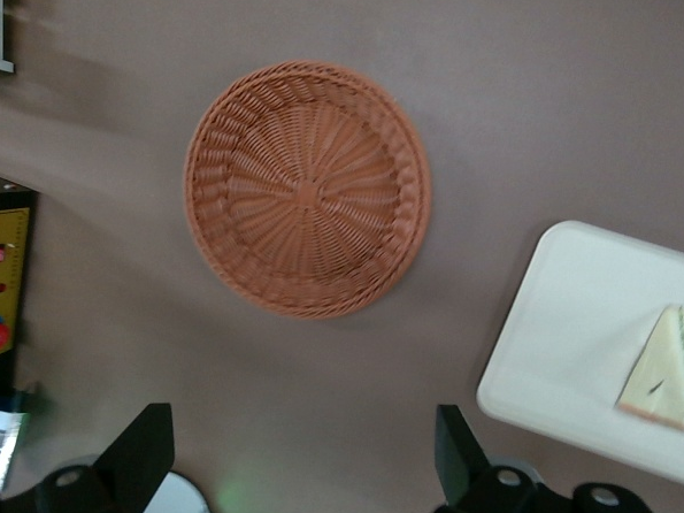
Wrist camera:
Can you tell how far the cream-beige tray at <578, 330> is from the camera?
0.544 m
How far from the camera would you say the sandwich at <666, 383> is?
0.514 m
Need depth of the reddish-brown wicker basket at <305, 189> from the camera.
0.553 m
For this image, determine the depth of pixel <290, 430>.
0.642 m
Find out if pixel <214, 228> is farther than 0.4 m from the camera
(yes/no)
yes
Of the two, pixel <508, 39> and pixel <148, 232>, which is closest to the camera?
pixel <508, 39>
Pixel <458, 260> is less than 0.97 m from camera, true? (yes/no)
yes
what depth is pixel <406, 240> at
0.512 m
